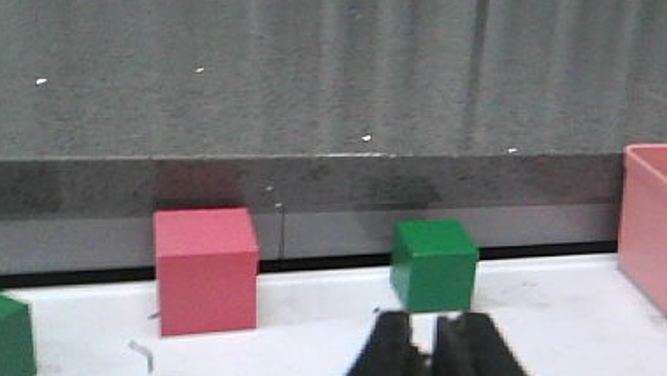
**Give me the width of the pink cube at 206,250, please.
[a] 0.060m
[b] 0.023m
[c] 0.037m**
a

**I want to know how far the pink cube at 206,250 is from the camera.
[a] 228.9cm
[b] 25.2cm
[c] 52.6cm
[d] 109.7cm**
c

